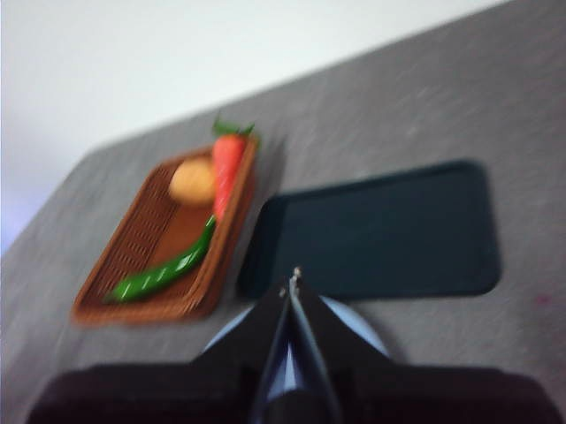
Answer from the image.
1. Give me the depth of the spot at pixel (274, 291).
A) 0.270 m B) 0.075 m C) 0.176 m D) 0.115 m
D
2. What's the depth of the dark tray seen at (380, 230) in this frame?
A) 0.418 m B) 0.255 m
A
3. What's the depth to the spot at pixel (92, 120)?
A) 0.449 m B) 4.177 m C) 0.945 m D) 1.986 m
C
